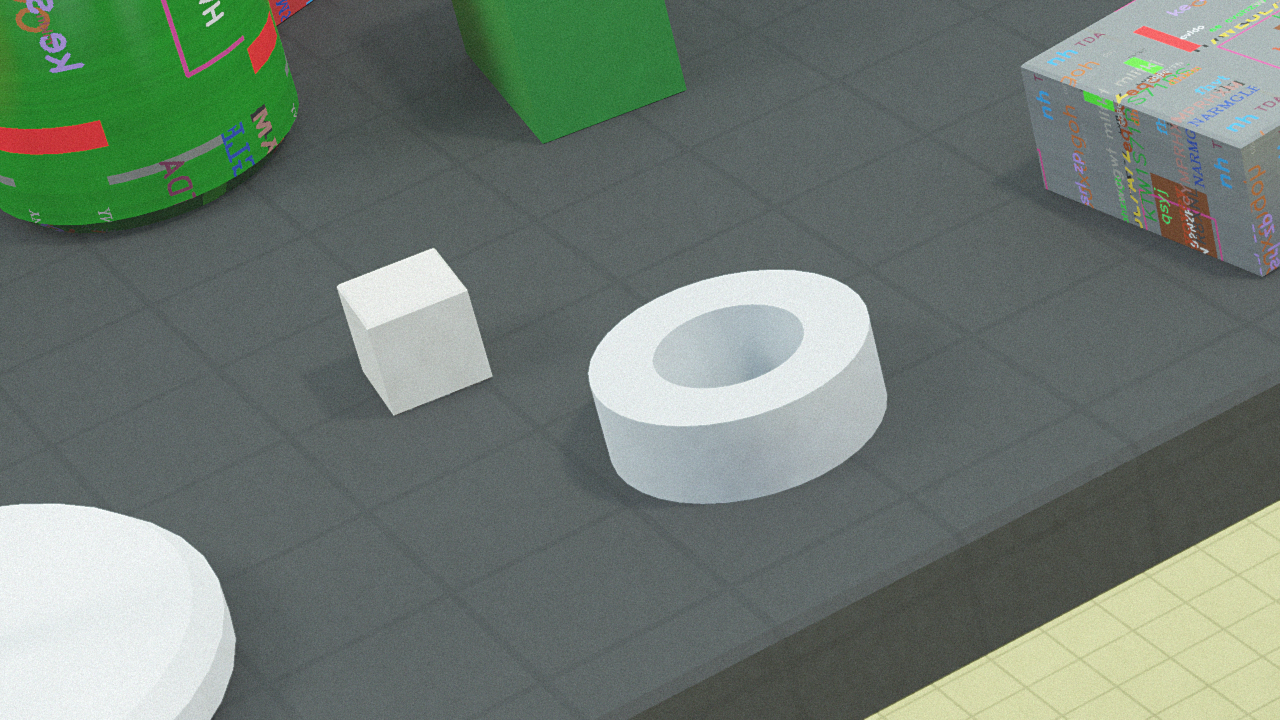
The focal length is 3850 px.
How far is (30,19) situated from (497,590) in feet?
0.727

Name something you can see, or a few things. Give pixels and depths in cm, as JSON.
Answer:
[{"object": "cube", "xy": [414, 331], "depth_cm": 83.2}]

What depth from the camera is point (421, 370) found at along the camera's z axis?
0.836 meters

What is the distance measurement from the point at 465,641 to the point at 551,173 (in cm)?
19.1

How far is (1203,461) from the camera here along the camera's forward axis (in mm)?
772

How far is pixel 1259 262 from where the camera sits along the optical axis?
803 mm

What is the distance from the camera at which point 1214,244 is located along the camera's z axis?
0.813 metres

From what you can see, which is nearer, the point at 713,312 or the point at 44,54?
the point at 713,312

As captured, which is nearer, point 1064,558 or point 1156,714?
point 1064,558

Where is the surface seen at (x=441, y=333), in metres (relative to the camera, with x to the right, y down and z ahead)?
(-0.043, -0.006, 0.834)

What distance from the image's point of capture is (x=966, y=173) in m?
0.873

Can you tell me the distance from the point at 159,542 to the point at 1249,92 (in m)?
0.245

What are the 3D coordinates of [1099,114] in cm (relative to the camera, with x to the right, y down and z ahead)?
(9.8, -5.3, 82.6)

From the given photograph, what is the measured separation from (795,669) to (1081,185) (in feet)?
0.515

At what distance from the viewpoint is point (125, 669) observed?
0.744 meters

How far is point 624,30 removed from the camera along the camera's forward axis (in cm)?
92.8

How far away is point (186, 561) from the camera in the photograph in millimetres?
774

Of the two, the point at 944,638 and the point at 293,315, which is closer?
the point at 944,638
